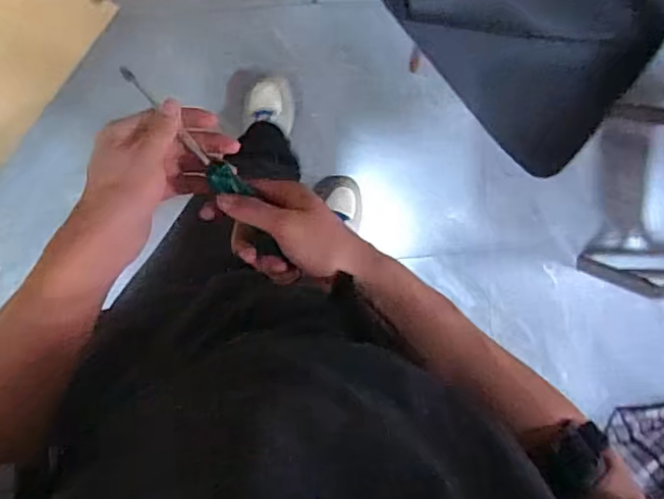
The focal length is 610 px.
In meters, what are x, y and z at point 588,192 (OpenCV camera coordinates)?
(0.574, -0.127, 1.332)

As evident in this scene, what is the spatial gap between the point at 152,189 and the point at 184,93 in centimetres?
98.7

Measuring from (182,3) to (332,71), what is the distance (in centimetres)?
34.1

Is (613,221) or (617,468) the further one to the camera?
(613,221)

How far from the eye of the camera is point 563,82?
1.272 meters

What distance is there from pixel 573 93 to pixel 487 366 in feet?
3.382

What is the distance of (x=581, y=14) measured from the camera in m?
1.286

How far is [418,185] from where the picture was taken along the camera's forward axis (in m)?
1.374

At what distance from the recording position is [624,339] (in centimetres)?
145.3

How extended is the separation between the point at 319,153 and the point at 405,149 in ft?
0.646

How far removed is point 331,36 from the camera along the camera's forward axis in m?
1.296

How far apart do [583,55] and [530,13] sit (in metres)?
0.151

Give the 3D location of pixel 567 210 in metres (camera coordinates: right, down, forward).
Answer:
(0.534, -0.089, 1.351)

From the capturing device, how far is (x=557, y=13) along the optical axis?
129.8cm

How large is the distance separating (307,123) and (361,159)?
14.6 centimetres

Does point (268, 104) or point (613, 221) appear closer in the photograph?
point (268, 104)

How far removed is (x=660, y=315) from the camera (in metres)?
1.452

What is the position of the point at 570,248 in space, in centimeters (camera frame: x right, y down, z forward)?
(54.8, -0.2, 137.4)

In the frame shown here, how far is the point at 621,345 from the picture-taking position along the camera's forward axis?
145.5 cm

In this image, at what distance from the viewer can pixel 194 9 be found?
1.257m

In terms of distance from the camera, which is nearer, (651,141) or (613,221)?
(651,141)

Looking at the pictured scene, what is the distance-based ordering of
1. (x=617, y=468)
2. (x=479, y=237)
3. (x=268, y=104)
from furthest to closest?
(x=479, y=237), (x=268, y=104), (x=617, y=468)

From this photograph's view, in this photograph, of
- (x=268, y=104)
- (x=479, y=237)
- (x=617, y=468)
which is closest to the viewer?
(x=617, y=468)
